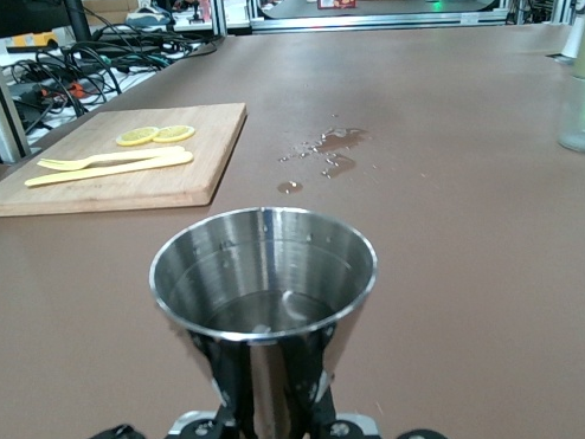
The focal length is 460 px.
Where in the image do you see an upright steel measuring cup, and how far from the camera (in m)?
(267, 277), 0.127 m

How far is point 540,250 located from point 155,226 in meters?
0.337

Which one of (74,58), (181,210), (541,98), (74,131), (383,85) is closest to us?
(181,210)

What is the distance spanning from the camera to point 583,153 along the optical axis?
0.526 meters

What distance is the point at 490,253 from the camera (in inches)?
14.16

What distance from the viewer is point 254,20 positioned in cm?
228.8

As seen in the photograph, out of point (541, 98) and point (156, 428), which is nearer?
point (156, 428)

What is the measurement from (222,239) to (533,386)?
8.29 inches

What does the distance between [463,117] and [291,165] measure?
0.977 feet

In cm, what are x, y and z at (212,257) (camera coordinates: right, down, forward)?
(-2.1, 1.0, 12.3)

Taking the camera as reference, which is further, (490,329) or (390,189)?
(390,189)

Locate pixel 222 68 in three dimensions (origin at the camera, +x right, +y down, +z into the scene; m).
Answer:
(-0.173, -0.375, 1.141)

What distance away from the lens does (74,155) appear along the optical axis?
0.574 meters

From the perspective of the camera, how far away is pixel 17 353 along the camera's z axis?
298 millimetres

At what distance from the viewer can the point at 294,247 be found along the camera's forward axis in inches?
4.99

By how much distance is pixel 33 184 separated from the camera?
491 millimetres

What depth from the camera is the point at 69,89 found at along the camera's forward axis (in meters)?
0.953

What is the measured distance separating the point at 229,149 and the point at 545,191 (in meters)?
0.362
